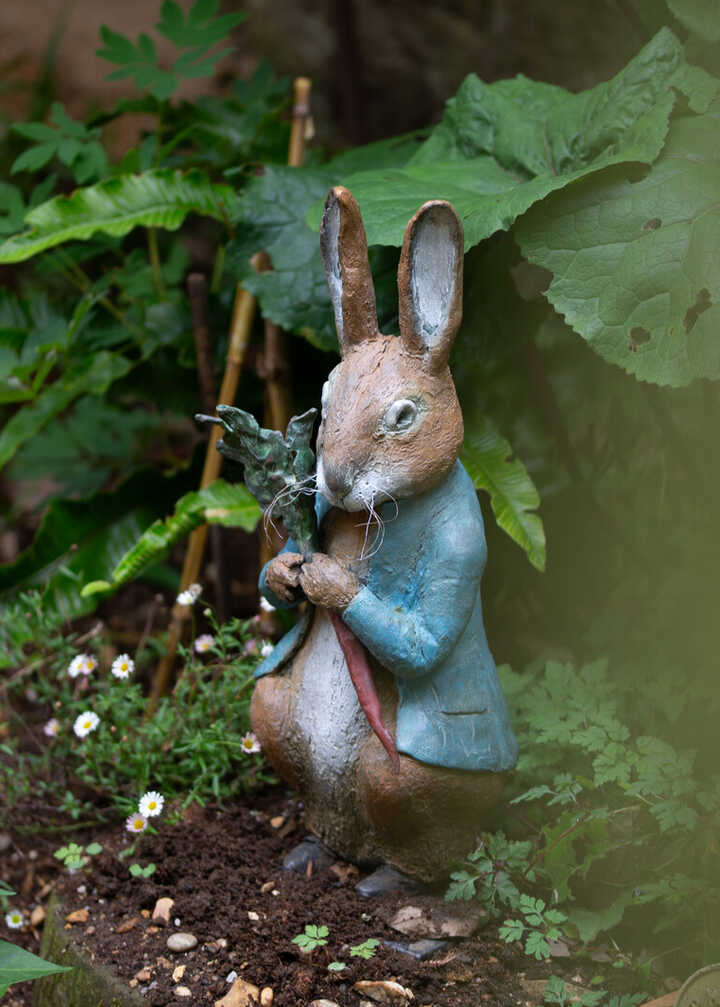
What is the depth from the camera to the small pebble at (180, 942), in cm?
210.7
